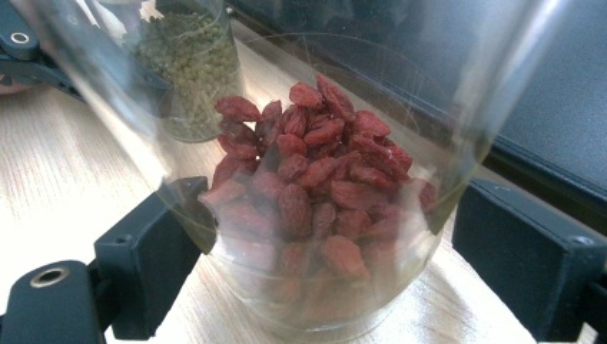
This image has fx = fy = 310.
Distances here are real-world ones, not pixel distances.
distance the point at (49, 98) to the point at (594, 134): 29 centimetres
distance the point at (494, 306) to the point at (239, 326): 8 centimetres
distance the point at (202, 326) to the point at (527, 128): 15 centimetres
